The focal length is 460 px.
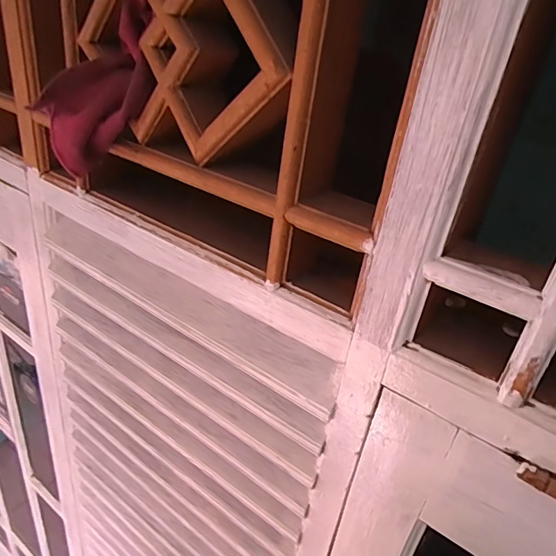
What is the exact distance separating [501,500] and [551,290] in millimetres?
159

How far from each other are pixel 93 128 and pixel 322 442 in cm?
34.1

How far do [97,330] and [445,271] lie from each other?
429mm

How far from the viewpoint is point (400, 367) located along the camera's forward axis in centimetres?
33.3

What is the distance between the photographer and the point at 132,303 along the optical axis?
49.9 centimetres

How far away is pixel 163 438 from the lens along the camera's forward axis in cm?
55.5

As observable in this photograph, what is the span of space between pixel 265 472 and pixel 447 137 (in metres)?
0.366

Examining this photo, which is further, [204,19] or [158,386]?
[158,386]

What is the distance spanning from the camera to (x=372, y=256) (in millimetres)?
317

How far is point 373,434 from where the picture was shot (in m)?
0.369

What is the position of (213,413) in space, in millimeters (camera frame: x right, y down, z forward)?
(-69, 144, 490)

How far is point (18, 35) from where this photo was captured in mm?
508

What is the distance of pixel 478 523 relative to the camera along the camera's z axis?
13.42 inches

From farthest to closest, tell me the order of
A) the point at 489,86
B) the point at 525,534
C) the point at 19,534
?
the point at 19,534 > the point at 525,534 > the point at 489,86

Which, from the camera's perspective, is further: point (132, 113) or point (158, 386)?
point (158, 386)

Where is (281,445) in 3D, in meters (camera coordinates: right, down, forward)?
(0.004, 0.158, 0.435)

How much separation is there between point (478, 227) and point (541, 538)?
22.9 centimetres

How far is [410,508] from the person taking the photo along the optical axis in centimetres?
37.0

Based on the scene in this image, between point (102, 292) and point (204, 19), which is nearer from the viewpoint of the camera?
point (204, 19)

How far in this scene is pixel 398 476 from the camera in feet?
1.204

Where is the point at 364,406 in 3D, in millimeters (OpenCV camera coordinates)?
(68, 100, 364)

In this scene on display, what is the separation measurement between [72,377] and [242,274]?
0.417 m

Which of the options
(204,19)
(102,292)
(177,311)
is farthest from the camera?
(102,292)
